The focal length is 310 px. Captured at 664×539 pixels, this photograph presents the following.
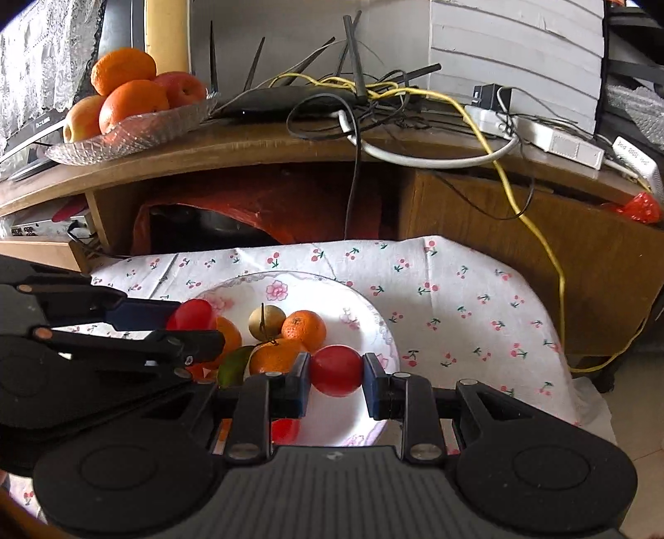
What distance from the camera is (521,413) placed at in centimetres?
6.7

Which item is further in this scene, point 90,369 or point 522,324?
point 522,324

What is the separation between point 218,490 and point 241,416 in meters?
0.028

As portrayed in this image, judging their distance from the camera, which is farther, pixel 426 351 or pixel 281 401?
pixel 426 351

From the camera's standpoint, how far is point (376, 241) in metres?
0.302

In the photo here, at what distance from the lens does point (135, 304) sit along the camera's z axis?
15.0 centimetres

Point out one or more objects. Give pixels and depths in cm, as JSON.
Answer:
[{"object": "wooden shelf", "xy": [257, 145], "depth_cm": 25.7}, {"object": "cherry-print cloth", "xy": [457, 299], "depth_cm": 26.5}, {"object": "brownish pear-like fruit", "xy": [266, 321], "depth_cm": 22.5}]

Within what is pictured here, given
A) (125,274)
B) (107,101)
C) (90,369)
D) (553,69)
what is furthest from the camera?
(553,69)

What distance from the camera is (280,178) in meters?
0.387

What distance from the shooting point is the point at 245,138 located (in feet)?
0.873

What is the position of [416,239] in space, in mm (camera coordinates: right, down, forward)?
(82, -49, 300)

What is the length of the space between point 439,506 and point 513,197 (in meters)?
0.282

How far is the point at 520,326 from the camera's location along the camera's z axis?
236 mm

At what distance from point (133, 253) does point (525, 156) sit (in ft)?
1.642

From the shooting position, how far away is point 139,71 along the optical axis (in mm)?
259

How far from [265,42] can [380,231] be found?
0.471 metres

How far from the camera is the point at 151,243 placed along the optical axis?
1.257 feet

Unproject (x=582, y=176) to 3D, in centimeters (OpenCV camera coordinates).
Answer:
(27.3, -12.3, 24.2)
